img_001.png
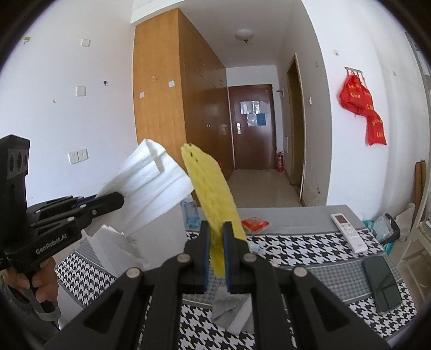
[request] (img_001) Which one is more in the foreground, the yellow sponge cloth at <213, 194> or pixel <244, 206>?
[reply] the yellow sponge cloth at <213, 194>
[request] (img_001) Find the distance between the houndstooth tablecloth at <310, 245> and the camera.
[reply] 0.35 m
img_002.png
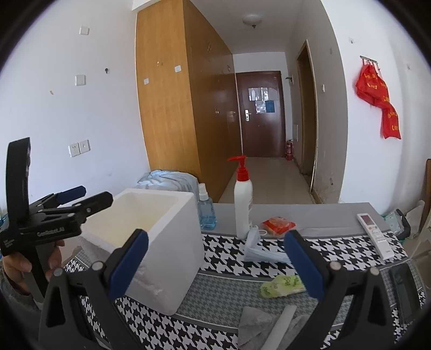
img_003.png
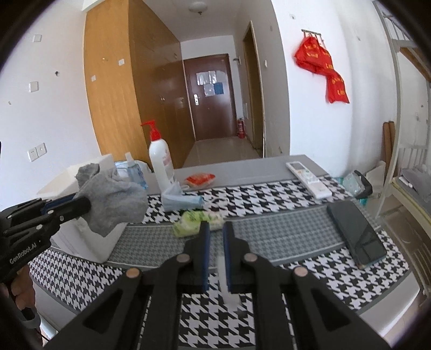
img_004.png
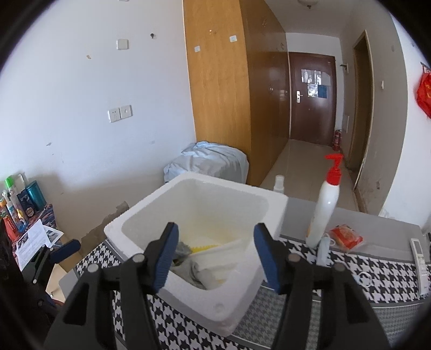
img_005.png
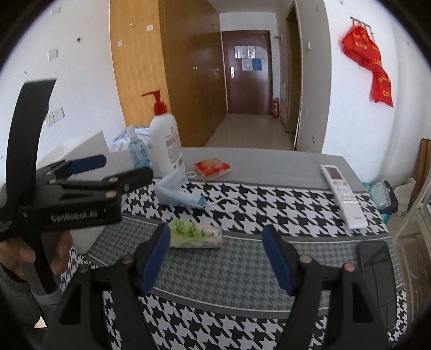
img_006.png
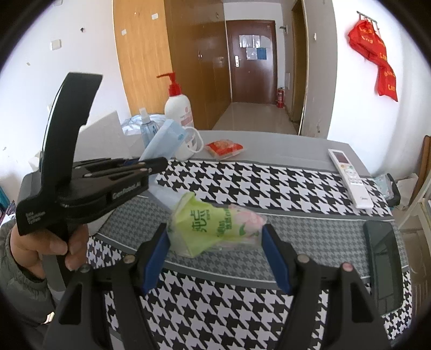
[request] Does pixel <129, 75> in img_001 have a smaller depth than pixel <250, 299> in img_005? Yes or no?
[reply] no
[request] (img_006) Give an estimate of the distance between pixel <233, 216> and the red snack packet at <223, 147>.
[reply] 0.26 m
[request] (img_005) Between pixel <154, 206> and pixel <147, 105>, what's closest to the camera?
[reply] pixel <154, 206>
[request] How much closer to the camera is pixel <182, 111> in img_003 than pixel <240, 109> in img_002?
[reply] 0.62 m
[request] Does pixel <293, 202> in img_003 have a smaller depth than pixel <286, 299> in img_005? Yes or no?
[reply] no
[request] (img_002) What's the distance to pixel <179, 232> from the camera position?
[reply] 0.24 m
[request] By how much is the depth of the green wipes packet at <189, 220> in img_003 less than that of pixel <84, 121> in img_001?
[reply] 0.65 m
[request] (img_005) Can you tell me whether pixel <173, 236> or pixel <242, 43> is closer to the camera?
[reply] pixel <173, 236>
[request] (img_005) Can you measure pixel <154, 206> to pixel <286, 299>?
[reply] 0.27 m
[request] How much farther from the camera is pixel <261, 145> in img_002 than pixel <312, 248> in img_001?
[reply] 3.32 m
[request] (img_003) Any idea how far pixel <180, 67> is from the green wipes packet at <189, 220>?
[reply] 3.63 m
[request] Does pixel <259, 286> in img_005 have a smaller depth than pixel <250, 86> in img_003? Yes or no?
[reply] yes
